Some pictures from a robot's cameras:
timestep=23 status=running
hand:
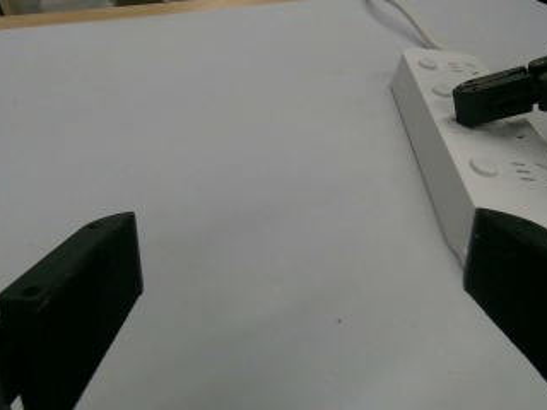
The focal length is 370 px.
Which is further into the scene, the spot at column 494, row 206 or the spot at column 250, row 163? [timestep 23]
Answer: spot at column 250, row 163
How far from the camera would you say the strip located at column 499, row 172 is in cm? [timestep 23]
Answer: 20.8
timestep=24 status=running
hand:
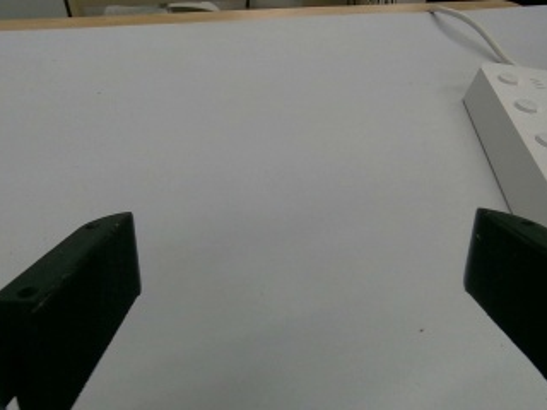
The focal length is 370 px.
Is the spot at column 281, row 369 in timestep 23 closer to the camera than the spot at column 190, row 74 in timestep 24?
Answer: Yes
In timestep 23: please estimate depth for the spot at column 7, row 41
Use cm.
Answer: 32.9
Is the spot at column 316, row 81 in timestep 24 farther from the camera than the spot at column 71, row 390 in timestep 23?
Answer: Yes
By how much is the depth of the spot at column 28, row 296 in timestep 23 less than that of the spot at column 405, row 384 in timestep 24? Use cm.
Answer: 8.3
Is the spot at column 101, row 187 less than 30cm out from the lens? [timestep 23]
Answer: Yes
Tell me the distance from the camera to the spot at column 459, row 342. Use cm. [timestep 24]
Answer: 16.1
